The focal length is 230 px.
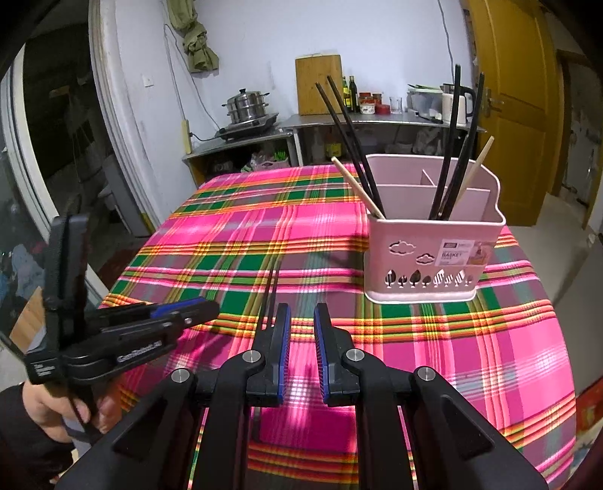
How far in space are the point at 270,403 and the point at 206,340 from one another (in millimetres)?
220

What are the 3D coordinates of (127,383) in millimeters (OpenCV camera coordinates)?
(-226, 171, 205)

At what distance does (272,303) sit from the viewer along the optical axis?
280 millimetres

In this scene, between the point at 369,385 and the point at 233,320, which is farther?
the point at 233,320

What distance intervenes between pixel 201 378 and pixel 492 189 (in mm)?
289

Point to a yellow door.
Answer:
[512, 109]

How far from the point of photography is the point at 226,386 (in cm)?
6.2

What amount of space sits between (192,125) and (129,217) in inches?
40.09

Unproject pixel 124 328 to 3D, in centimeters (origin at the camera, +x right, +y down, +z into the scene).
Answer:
(-11.8, 5.1, 11.6)

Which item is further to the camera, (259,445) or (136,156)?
(136,156)

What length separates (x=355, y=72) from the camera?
1.174m

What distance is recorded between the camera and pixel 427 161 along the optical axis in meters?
0.227

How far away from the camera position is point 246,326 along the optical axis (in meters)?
0.262

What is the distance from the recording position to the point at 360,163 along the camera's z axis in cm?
19.6

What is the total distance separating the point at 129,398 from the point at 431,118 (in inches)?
63.38

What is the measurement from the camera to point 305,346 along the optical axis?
230mm

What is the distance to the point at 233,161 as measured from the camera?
145.7 cm
